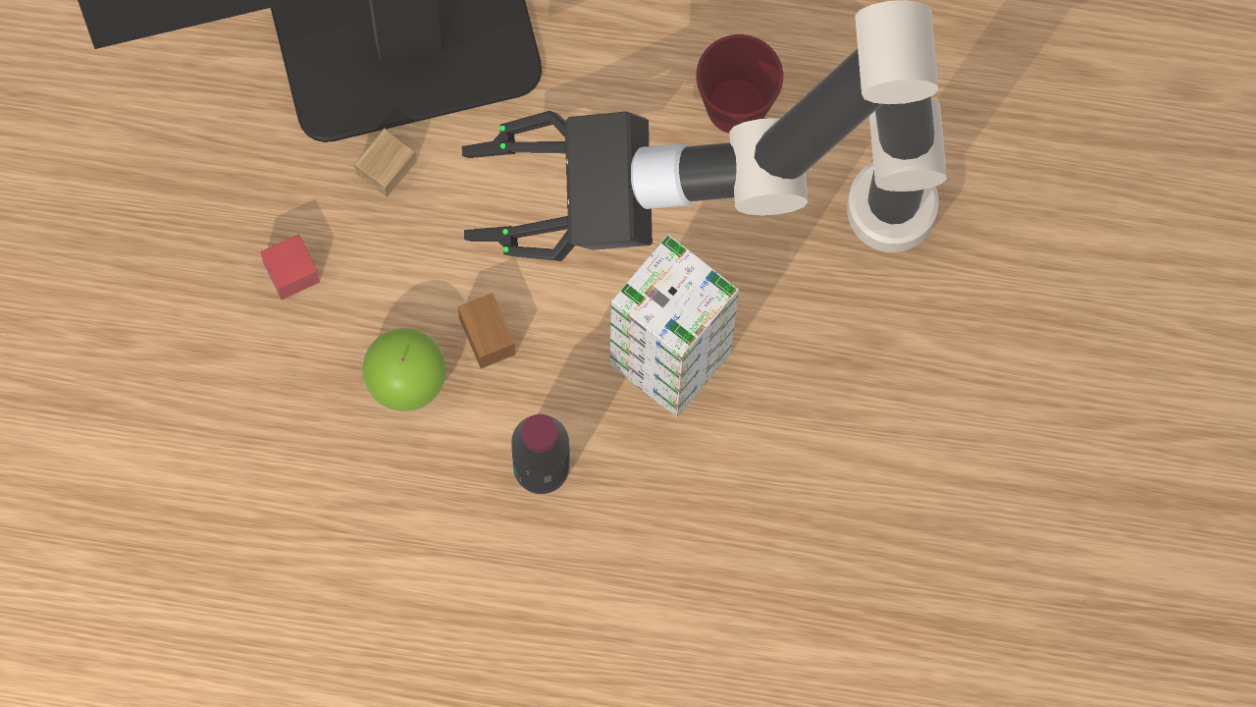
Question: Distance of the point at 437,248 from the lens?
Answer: about 12.0 feet

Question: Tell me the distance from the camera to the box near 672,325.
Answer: about 11.2 feet

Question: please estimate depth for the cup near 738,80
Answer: about 12.1 feet

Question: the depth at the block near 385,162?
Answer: about 11.9 feet

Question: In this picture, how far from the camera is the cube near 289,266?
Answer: about 11.8 feet

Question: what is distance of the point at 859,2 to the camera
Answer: about 12.2 feet

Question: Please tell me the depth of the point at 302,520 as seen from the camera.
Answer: about 11.8 feet

